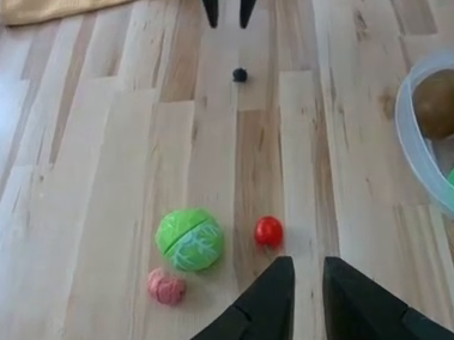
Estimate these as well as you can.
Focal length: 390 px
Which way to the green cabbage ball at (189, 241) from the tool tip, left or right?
left

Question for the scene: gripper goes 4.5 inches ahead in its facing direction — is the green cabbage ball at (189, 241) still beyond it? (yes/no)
Yes.

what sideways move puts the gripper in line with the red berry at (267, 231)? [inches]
0.8 to the left

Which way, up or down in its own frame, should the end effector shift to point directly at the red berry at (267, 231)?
down

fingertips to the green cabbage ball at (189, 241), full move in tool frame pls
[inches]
3.0 to the left, then 2.4 down, then 6.2 forward

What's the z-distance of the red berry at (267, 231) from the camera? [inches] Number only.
11.8

